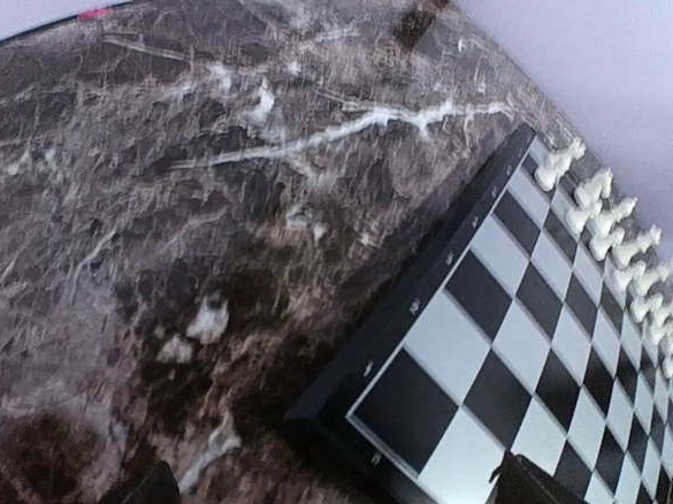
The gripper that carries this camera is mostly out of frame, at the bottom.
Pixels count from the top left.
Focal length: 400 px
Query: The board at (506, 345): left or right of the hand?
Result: right
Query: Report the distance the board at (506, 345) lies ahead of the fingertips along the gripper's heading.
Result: approximately 0.066 meters
